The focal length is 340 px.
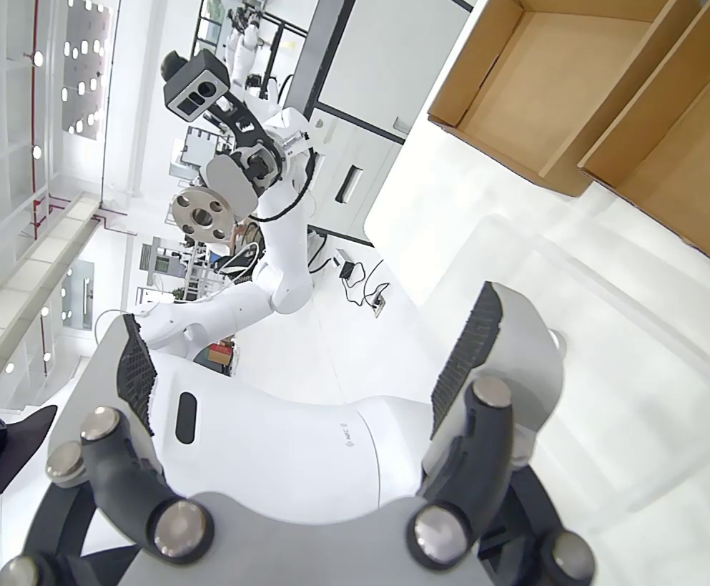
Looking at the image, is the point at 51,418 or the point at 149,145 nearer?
the point at 51,418

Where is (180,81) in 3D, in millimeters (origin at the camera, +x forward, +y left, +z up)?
(319, 175, 210)

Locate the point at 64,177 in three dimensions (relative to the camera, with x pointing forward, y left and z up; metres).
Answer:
(4.284, 4.091, 1.632)

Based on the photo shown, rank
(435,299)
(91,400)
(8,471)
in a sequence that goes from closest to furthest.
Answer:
(91,400)
(8,471)
(435,299)

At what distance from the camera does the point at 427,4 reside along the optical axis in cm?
87.4

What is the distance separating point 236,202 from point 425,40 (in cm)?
90.2

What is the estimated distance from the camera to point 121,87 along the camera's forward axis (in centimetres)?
384.0

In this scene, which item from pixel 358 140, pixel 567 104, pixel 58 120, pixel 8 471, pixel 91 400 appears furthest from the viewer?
pixel 58 120

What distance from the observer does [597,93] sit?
17.23 inches

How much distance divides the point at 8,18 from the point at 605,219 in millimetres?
5316

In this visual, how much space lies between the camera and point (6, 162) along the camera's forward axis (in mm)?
3411

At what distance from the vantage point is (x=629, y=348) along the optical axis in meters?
0.359

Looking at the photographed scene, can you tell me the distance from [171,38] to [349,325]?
406.5 centimetres

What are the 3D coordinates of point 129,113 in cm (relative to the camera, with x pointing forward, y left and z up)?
(398.9, 288.3, 228.2)

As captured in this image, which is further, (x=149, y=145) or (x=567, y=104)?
(x=149, y=145)

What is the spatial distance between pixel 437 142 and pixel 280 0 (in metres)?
4.296

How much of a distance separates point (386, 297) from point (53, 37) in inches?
189.54

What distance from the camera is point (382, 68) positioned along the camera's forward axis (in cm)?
93.7

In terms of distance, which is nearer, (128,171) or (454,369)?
(454,369)

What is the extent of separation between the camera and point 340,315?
261.3cm

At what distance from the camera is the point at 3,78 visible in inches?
118.58

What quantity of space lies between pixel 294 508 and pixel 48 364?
593.7cm

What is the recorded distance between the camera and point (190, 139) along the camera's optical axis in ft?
12.374
